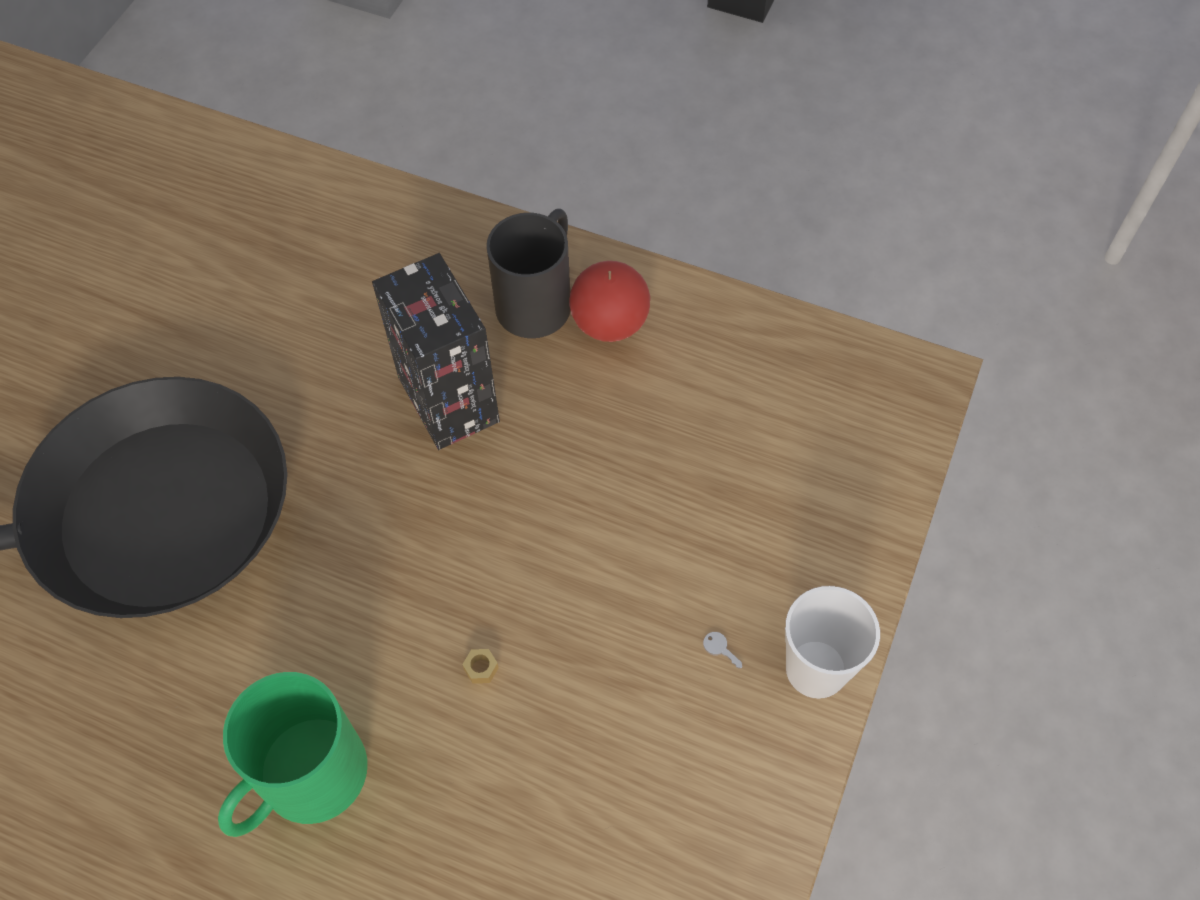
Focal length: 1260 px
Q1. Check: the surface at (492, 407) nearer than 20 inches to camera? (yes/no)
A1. no

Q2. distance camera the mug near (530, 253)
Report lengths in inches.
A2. 48.9

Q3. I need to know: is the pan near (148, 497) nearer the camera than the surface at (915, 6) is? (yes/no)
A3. yes

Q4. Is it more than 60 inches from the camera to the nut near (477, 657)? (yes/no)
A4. no

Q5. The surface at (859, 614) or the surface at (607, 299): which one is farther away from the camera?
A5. surface at (607, 299)

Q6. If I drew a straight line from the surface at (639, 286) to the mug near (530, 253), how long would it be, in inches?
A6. 4.8

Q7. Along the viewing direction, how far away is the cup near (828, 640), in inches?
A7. 42.3

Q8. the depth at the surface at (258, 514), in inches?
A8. 45.1

